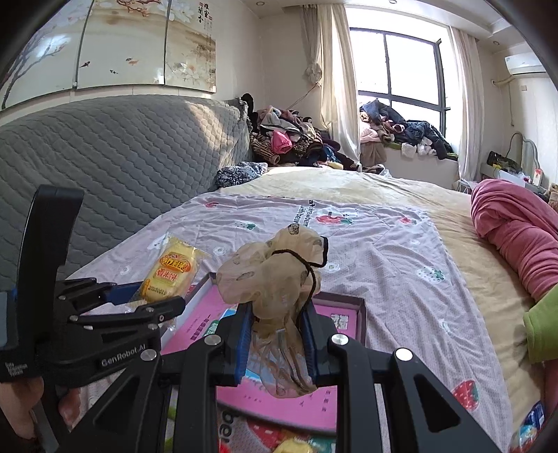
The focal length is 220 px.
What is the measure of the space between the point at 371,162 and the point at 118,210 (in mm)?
2465

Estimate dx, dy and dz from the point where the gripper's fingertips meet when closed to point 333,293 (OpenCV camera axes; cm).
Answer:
(9.5, 4.9, 22.0)

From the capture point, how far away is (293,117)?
1.780 m

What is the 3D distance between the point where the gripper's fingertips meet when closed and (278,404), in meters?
0.188

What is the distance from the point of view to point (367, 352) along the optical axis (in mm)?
68

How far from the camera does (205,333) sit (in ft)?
1.051

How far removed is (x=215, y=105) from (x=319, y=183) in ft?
3.054

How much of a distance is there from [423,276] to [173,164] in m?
1.052

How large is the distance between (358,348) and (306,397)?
22.2 cm

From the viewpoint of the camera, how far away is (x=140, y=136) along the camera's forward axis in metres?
0.683

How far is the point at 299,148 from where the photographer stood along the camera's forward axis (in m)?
1.642

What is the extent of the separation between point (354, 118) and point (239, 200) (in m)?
1.944

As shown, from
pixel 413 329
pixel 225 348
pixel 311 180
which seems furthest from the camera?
pixel 311 180

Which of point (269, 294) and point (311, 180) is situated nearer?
point (269, 294)

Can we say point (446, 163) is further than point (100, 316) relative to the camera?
Yes

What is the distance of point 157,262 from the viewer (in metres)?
0.200

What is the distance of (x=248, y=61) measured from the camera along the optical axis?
172.5 centimetres

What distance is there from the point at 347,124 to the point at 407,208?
1740mm

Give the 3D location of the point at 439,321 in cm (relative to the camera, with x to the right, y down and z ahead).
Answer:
(29.4, 14.0, 28.5)

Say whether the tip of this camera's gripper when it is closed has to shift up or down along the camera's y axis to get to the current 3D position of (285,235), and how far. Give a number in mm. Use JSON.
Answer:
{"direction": "up", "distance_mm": 41}

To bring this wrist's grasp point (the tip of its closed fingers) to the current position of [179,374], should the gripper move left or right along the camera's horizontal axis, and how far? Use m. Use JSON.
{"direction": "left", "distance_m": 0.035}

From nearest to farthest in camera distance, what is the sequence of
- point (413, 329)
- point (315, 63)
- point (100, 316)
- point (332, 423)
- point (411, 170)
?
point (100, 316)
point (332, 423)
point (413, 329)
point (315, 63)
point (411, 170)

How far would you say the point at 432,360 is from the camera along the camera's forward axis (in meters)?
0.227

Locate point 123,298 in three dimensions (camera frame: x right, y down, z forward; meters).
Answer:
(-0.146, 0.052, 0.161)

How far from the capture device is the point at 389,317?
1.045ft

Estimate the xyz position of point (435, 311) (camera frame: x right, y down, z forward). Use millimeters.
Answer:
(298, 127, 306)

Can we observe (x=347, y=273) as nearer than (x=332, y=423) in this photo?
No
